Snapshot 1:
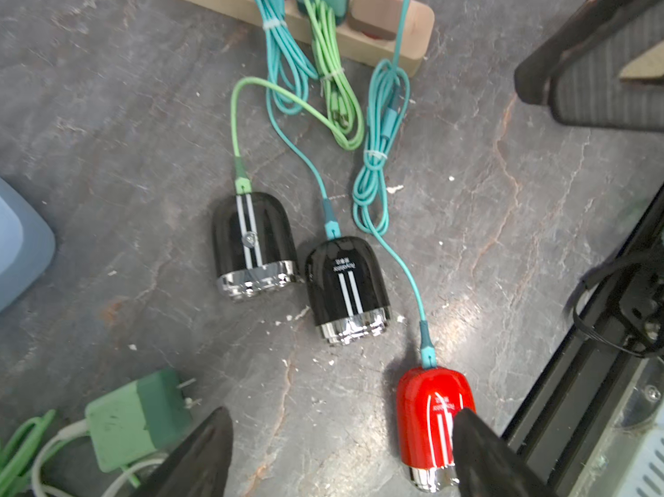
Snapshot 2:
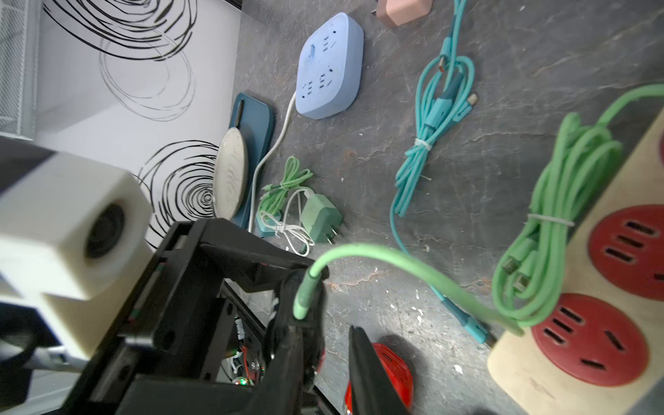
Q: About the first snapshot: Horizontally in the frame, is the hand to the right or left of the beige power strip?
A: right
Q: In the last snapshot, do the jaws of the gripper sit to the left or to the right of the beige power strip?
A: left
